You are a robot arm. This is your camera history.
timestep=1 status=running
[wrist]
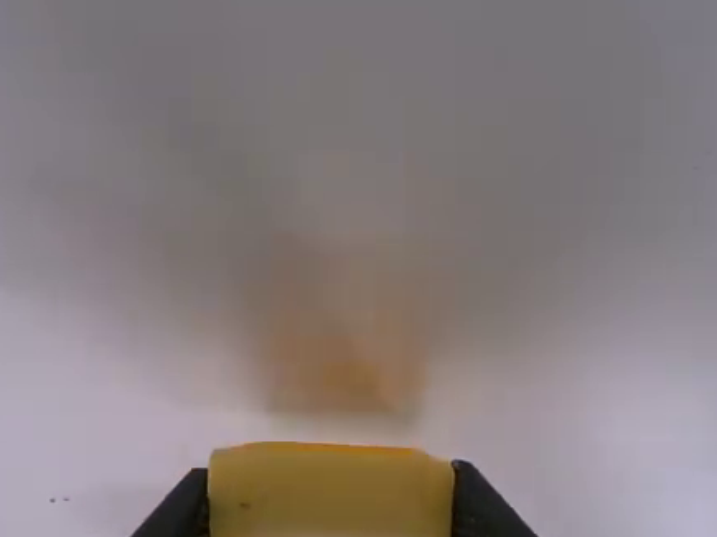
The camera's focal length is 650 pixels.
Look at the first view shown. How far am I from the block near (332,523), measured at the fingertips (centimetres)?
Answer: Approx. 1.4cm
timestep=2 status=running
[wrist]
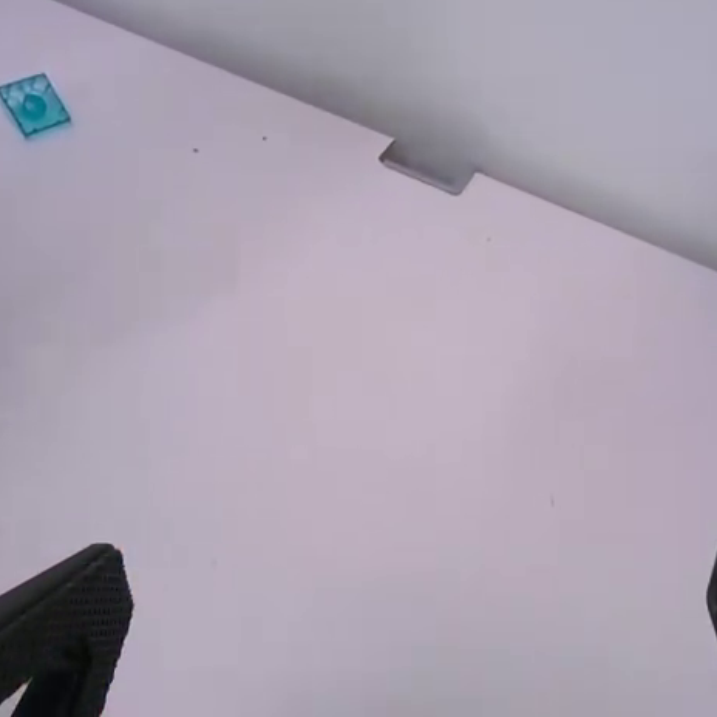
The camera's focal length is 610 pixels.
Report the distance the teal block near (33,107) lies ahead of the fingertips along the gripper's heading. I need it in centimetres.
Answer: Approx. 36.4cm
